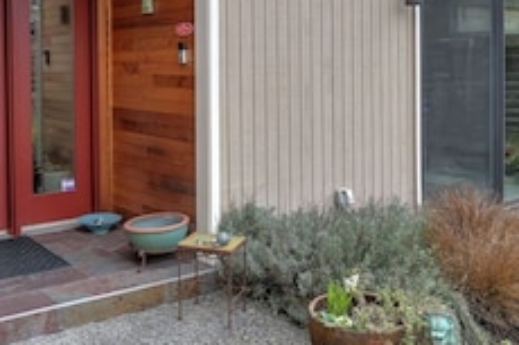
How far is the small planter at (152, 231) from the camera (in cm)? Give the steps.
Edges: (125, 236), (189, 230)
Physical span ≈ 36.2 cm
Span in pixels = √((189 − 125)² + (236 − 230)²) = 64 px
Focal length ≈ 660 px
Distance = focal length × physical span ÷ span in pixels = 660 × 36.2 ÷ 64 = 373.3 cm
